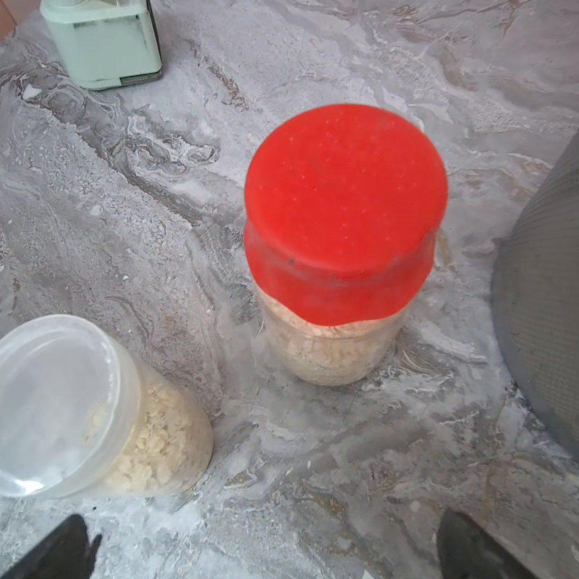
[request] The jar at (72, 420) — how far ahead of the fingertips along the approach axis?
[reply] 2.6 cm
[request] do i go right to grab the jar at (72, 420)?
[reply] nope
[request] Compared with the jaws, is the red lid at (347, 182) on the left or the right?
[reply] right
[request] After a 9.5 cm push forward along its pointing axis, is the end effector still shy of the red lid?
[reply] nope
[request] In the end effector frame, what up/down move lines me up with the jar at (72, 420)?
[reply] up 1.3 cm
